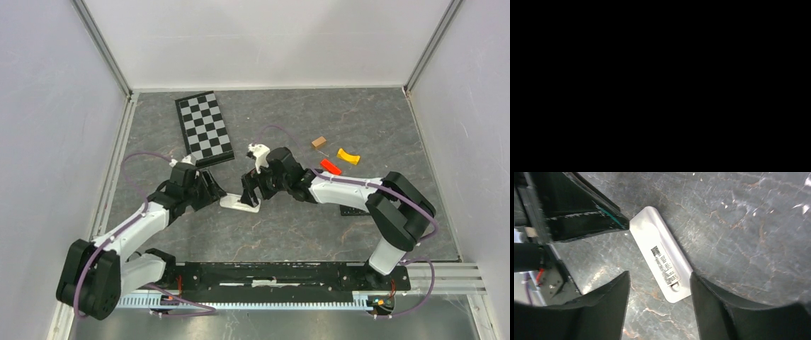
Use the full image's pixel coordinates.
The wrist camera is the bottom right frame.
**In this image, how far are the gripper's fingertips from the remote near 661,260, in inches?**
Roughly 1.8 inches.

